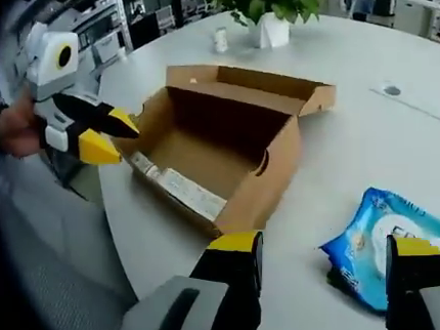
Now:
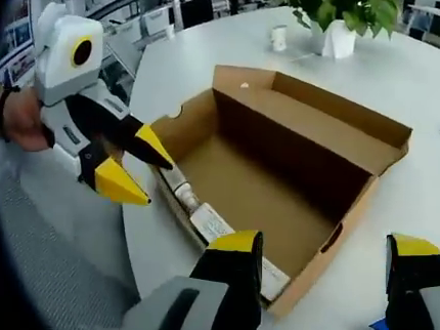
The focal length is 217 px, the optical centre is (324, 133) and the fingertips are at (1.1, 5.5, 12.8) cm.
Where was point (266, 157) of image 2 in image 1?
[216, 133]
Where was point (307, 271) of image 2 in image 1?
[243, 192]
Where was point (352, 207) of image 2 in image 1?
[276, 137]
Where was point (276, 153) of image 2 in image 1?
[223, 125]
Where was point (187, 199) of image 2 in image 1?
[156, 176]
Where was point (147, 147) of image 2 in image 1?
[119, 122]
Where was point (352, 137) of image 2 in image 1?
[284, 102]
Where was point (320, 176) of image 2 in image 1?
[257, 132]
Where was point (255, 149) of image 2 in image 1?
[207, 129]
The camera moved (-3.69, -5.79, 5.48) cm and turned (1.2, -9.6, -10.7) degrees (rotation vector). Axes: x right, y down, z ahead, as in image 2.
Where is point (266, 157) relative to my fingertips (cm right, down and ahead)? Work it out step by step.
Same point in image 1: (216, 133)
Lens distortion: too large to triangulate
Estimated depth ≈ 31.6 cm
Right of the camera ≈ -8.6 cm
Down from the camera ≈ 3.6 cm
From the fingertips = (right, down, depth) − fingertips = (-8.6, 3.6, 31.6) − (1.1, 5.5, 12.8) = (-9.7, -1.9, 18.8) cm
Would the fingertips close on that exact spot? no
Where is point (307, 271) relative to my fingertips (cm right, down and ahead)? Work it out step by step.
Same point in image 1: (243, 192)
Lens distortion: too large to triangulate
Estimated depth ≈ 13.6 cm
Right of the camera ≈ -1.2 cm
Down from the camera ≈ 10.1 cm
From the fingertips = (right, down, depth) − fingertips = (-1.2, 10.1, 13.6) − (1.1, 5.5, 12.8) = (-2.3, 4.6, 0.8) cm
Would the fingertips close on that exact spot? no
